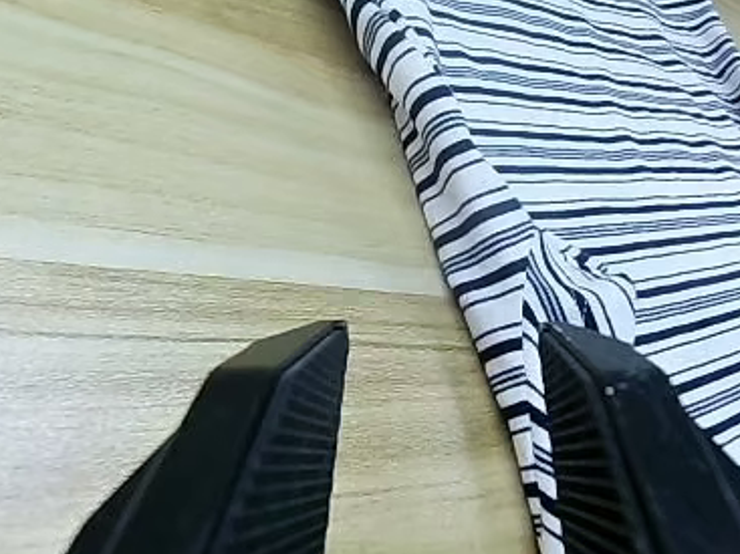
(1) What's the distance from my viewpoint to point (436, 434)?
[A] 0.161m
[B] 0.077m
Solution: A
(2) From where this photo was taken, how far away is point (686, 490)?
[A] 0.040m
[B] 0.056m
[C] 0.028m
[D] 0.020m
Solution: B
(3) Quick one: point (299, 57) or point (618, 35), which is farther out from the camera?
[A] point (299, 57)
[B] point (618, 35)
Solution: B
(4) depth from camera for point (492, 524)
[A] 0.236m
[B] 0.156m
Solution: B
(5) closer to camera: point (684, 142) or point (682, 373)?
[A] point (682, 373)
[B] point (684, 142)
Solution: A
(6) I need the actual distance from point (682, 373) to point (299, 57), not the on-screen one.
[A] 0.704m
[B] 0.274m
[C] 0.171m
[D] 0.440m
Solution: C
(7) Please give distance of point (492, 524) from point (618, 35).
[A] 0.273m
[B] 0.908m
[C] 0.498m
[D] 1.655m
Solution: A
